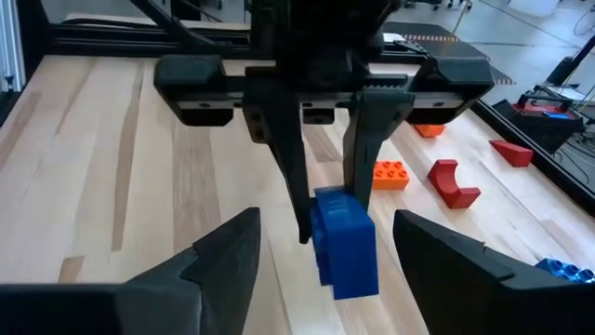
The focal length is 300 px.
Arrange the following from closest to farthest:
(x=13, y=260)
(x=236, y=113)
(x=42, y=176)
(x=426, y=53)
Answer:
(x=13, y=260)
(x=42, y=176)
(x=236, y=113)
(x=426, y=53)

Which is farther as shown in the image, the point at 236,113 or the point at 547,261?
the point at 236,113

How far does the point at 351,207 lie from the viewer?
141 millimetres

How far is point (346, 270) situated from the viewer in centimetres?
12.4

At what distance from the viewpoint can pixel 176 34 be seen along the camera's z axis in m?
0.52

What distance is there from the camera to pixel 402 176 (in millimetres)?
377

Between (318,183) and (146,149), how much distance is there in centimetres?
21.3

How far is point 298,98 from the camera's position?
6.88 inches

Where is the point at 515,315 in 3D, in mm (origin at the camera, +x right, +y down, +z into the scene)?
(38, 26, 53)

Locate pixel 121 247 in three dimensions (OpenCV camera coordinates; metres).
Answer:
(-0.165, 0.072, 0.272)

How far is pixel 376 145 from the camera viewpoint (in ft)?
0.54

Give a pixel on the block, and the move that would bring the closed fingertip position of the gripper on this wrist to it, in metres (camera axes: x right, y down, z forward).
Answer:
[346, 244], offset (0.007, 0.012, 0.012)

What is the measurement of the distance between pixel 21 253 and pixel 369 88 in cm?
31.0

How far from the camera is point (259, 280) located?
0.27 m

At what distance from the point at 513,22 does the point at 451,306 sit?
19.837ft

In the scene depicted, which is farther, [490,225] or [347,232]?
[490,225]

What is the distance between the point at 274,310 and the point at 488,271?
8.92 inches

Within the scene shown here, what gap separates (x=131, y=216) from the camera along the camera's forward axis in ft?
0.97
